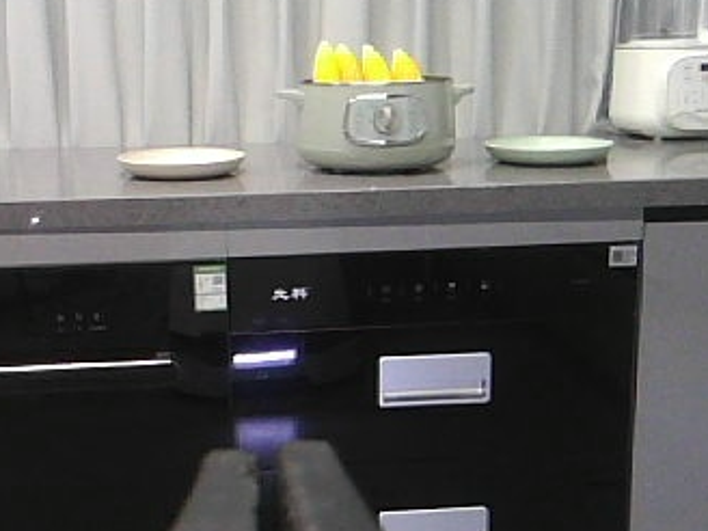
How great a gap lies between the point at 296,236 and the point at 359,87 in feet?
0.79

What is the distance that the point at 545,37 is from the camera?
2074 mm

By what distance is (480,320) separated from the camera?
152.7cm

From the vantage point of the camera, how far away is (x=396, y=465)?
61.28 inches

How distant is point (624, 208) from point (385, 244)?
334 millimetres

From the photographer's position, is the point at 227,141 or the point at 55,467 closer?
the point at 55,467

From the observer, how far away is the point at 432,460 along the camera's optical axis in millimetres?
1564

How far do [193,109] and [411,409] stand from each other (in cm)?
79.2

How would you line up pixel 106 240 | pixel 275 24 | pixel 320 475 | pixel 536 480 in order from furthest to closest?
pixel 275 24
pixel 536 480
pixel 106 240
pixel 320 475

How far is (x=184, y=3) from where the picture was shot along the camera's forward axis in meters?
1.97

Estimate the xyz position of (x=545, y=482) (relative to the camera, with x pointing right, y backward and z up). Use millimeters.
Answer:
(275, -1603, -315)

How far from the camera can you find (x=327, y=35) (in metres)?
2.00

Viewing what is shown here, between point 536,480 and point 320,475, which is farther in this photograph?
point 536,480

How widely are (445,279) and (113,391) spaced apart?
0.48 m

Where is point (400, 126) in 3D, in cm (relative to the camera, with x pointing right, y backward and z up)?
(6.5, -153.1, 19.7)

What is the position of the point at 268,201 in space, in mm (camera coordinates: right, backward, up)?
(-114, -1426, 85)

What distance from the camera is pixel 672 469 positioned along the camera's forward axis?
162.9cm

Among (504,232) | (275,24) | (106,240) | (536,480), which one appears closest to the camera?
(106,240)

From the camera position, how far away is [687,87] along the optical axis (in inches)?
76.01

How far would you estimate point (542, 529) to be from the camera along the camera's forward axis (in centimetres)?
162.0

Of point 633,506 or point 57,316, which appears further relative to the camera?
point 633,506

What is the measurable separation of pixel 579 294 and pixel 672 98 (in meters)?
0.56

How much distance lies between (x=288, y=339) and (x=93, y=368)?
268 mm
